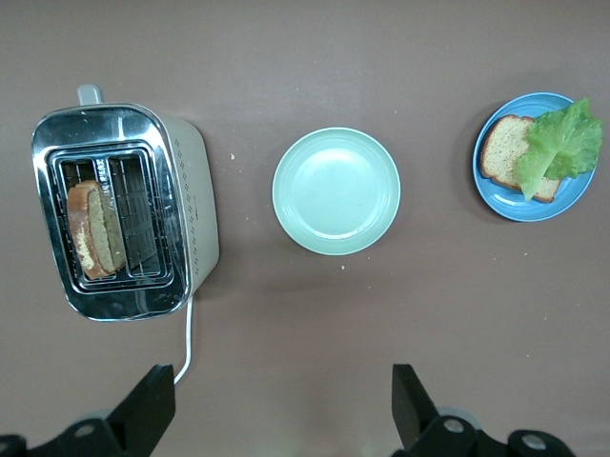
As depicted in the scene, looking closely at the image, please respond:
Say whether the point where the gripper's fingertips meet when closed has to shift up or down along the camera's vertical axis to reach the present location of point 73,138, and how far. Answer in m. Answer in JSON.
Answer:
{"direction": "up", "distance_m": 0.164}

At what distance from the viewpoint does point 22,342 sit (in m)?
0.638

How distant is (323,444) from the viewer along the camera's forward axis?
693 millimetres

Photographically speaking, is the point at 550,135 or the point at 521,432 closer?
the point at 521,432

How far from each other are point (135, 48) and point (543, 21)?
24.29 inches

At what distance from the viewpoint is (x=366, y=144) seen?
0.567 m

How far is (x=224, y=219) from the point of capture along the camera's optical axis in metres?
0.603

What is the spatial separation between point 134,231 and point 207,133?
0.670 feet

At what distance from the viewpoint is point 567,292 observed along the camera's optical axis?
25.29 inches

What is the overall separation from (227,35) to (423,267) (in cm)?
48.1

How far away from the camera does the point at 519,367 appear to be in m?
0.669

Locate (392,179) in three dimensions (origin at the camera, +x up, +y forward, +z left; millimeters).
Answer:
(83, 577, -131)

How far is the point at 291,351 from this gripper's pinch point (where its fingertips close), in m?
0.511

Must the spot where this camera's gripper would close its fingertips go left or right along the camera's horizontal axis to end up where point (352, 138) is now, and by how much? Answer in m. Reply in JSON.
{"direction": "right", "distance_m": 0.078}

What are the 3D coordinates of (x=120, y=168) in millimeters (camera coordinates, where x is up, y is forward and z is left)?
(76, 430, 220)

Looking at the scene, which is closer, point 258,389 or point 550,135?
point 550,135

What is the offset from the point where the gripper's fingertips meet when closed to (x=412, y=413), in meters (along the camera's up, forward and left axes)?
(0.003, -0.045, -0.044)

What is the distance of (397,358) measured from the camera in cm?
66.0

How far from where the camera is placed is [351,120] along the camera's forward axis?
577 millimetres

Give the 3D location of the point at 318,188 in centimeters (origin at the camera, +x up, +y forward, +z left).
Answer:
(7.0, 59.0, -1.7)

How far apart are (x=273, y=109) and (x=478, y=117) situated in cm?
32.5

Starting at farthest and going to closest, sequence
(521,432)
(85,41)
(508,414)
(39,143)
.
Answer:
(508,414) > (85,41) > (39,143) > (521,432)

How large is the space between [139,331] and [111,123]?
39.0 cm

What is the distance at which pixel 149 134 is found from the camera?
1.301 ft

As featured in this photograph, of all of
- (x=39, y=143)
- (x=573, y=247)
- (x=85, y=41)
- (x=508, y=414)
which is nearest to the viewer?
(x=39, y=143)

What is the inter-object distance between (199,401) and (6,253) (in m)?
0.412
